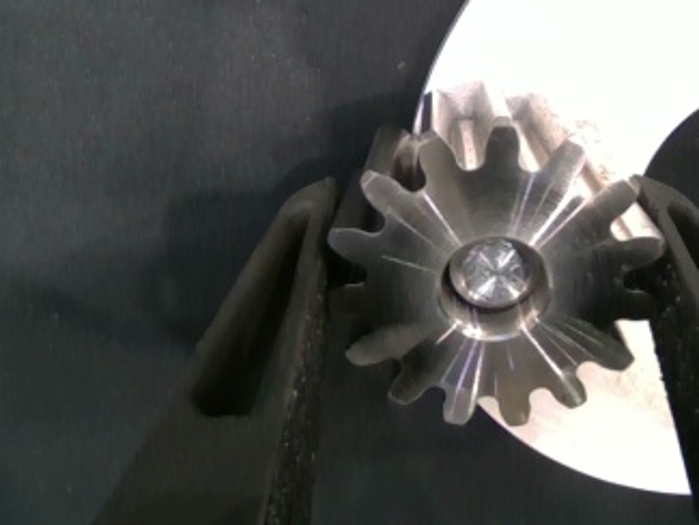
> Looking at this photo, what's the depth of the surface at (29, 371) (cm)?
About 17 cm from the camera.
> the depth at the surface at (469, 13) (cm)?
It's about 12 cm away.
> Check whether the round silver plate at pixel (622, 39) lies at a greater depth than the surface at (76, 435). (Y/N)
N
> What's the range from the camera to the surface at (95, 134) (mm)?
Roughly 140 mm.
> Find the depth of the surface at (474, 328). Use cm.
The camera is 10 cm from the surface at (474, 328).
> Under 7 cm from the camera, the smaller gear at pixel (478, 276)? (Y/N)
N
